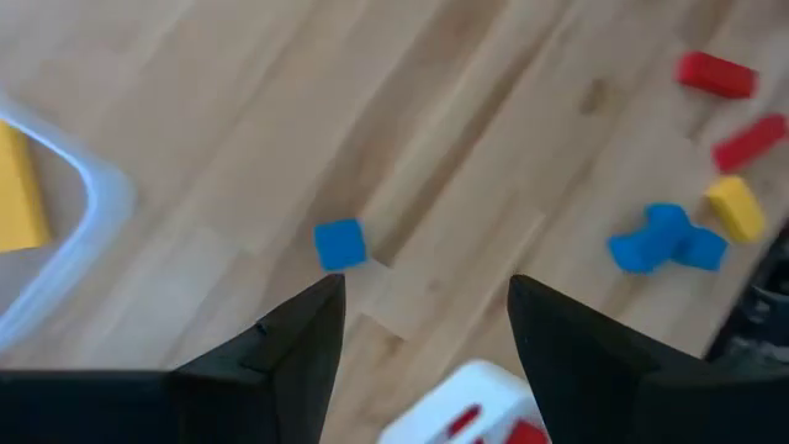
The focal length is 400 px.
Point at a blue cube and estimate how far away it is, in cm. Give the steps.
Position in the image: (339, 242)
Edge pixels: (315, 250), (363, 240)
Apparent size = √((363 − 315)² + (250 − 240)²) = 49 px
True size ≈ 3.5 cm
Distance from the camera = focal length × true size / apparent size = 400 × 3.5 / 49 = 28.6 cm
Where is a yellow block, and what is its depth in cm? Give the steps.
Position in the image: (19, 202)
Edge pixels: (25, 136), (25, 248)
Apparent size = 248 − 136 = 112 px
True size ≈ 7.2 cm
Distance from the camera = focal length × true size / apparent size = 400 × 7.2 / 112 = 25.7 cm
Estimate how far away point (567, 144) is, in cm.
34.8
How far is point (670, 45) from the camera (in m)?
0.367
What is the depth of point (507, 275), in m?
0.342
